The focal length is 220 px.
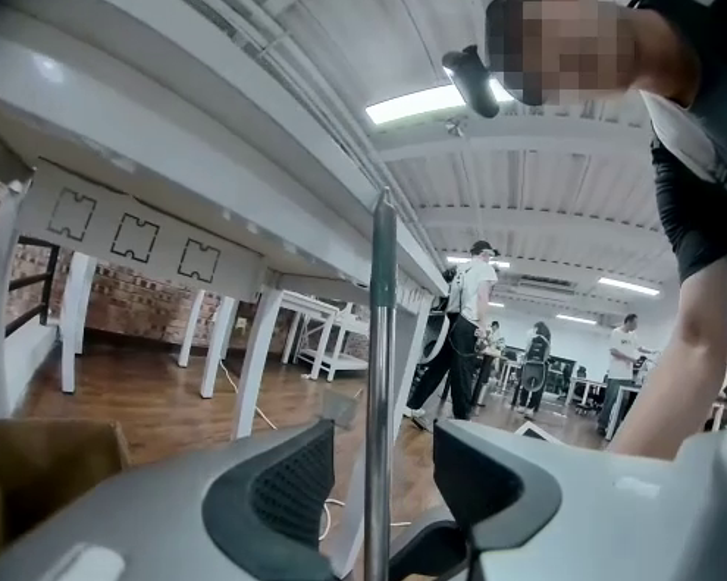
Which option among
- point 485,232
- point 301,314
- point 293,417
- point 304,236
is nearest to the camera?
point 304,236

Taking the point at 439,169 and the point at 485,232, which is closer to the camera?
the point at 439,169

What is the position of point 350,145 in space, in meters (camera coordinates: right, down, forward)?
(-0.161, -1.604, 2.292)

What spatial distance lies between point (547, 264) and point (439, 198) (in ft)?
8.85

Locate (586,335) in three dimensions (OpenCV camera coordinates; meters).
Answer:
(4.828, 0.811, 3.426)

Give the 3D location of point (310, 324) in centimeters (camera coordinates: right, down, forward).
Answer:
(-63.3, 40.3, 259.3)

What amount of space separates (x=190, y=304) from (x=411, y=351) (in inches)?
71.60

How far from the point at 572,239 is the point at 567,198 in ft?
3.52

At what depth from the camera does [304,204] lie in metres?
0.17

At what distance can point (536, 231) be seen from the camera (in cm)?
271.8

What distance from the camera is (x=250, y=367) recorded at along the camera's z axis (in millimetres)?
628

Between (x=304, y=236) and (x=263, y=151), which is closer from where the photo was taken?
(x=263, y=151)

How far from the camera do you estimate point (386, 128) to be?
7.665 feet

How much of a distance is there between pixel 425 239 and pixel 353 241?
4044mm

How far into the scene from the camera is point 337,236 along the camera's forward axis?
0.654 ft

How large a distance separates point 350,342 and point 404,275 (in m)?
3.00

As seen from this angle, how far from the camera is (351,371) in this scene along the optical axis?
108.15 inches

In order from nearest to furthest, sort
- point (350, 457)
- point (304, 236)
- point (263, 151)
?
point (263, 151)
point (304, 236)
point (350, 457)

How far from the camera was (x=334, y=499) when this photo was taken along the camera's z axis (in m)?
0.59

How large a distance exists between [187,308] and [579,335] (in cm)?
641.1

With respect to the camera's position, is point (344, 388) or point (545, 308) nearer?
point (344, 388)

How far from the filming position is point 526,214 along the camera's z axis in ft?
9.03

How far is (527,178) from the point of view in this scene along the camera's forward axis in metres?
2.28
